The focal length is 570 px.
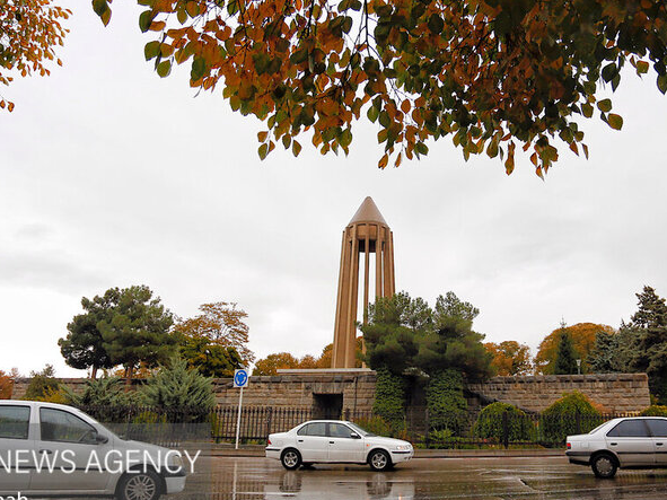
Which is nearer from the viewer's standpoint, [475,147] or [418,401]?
[475,147]

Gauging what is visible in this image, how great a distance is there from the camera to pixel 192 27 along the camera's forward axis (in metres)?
4.19

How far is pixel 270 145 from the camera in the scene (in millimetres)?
5242

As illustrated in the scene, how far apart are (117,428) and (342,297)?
1952 centimetres

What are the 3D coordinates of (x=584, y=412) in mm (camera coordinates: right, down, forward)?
(10267, 6645, 22271)

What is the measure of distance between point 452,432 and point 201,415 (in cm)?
1044

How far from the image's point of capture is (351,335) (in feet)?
124

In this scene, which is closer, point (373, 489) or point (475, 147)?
point (475, 147)

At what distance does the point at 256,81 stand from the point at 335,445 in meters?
12.5

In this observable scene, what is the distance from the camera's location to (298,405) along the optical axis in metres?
30.9

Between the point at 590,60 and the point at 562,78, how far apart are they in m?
0.35

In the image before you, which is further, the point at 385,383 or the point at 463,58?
the point at 385,383

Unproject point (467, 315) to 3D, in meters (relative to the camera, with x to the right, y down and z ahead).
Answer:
(6.62, 3.21, 27.19)

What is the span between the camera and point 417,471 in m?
14.7

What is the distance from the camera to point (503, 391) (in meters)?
27.9

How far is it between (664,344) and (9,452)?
3926 cm

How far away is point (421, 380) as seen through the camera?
1053 inches

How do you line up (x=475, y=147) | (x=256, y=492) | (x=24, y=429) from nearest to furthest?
(x=475, y=147), (x=24, y=429), (x=256, y=492)

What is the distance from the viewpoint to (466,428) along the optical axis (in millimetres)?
25322

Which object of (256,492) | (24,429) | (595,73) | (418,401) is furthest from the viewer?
(418,401)

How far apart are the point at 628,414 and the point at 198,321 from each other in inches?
1468

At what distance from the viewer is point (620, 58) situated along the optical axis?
13.7ft

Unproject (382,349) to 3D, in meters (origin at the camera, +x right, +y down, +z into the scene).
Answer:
(2.35, 4.68, 26.45)
